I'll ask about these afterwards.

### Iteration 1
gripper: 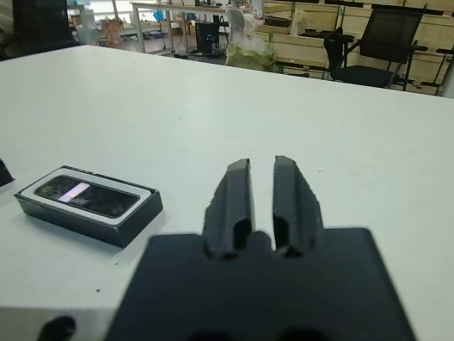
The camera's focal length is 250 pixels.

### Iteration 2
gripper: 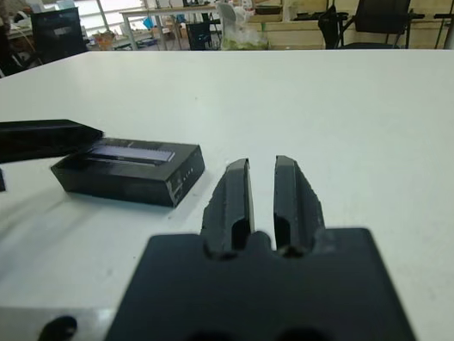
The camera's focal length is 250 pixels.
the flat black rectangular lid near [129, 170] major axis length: 4.7 inches
